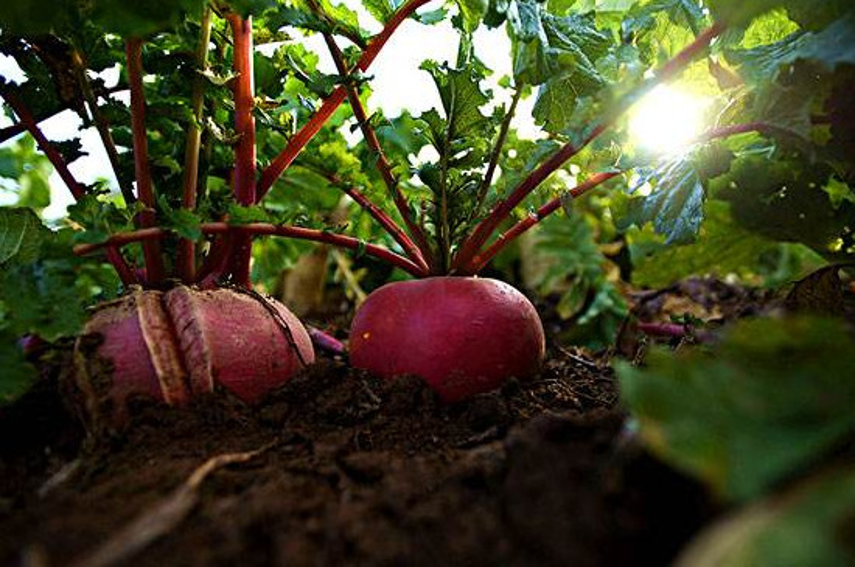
depth of the thin branching stem seen at [268, 232]
Measure in centimeters.
35.6
How far is the purple-red root vegetable seen at [187, 348] from where the picture was taken? Measure in centimeters.
33.7
distance camera the surface at [115, 449]
Measure in centimeters.
29.9
How far from the camera would you say the surface at [613, 485] is? Measure in centimeters.
21.9
Find the depth of the surface at [746, 455]. Measure in centimeters.
20.0
The surface at [115, 449] from the thin branching stem seen at [268, 232], distance? Measure in centimeters.
10.2
